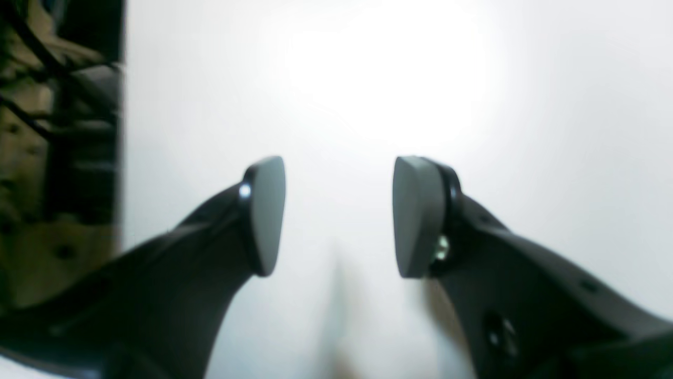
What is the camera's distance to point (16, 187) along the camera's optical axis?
1346mm

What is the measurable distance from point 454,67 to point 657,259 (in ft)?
0.52

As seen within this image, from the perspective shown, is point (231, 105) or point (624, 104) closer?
point (624, 104)

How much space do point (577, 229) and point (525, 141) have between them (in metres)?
0.06

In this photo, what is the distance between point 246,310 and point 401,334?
0.447ft

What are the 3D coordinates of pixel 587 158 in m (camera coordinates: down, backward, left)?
(-0.019, -0.163, -0.141)

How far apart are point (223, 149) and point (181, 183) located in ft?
0.21

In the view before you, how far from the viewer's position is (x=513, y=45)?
7.09 inches

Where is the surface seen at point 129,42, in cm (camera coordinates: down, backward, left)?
(-18.4, -34.6, 26.2)

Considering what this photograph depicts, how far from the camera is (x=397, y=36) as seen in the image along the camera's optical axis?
211 mm

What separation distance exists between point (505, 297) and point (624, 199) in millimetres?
148

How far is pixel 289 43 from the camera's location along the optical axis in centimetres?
25.0

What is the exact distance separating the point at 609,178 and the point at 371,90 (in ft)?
0.52

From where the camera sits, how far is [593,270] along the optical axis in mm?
157

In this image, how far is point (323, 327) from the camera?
220mm

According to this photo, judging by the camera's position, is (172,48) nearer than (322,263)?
No

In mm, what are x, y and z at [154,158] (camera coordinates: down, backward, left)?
(-38, -314, 207)

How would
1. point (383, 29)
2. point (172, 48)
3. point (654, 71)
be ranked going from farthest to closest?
point (172, 48) > point (383, 29) > point (654, 71)

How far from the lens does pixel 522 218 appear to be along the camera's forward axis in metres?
0.17

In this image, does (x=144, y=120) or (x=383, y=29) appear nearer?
(x=383, y=29)

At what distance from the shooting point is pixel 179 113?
0.30 metres

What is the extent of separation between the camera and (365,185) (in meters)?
0.21

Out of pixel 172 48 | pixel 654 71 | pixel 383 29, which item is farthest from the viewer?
pixel 172 48
